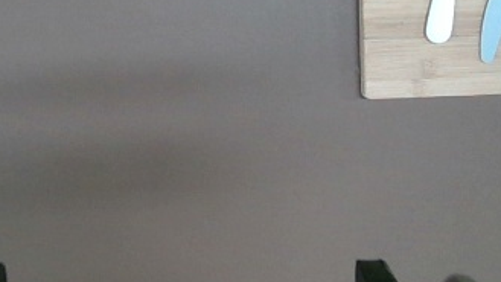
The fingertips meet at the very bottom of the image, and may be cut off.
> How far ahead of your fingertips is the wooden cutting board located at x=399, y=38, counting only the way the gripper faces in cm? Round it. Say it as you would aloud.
Thirty-seven centimetres
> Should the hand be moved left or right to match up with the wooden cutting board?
Right
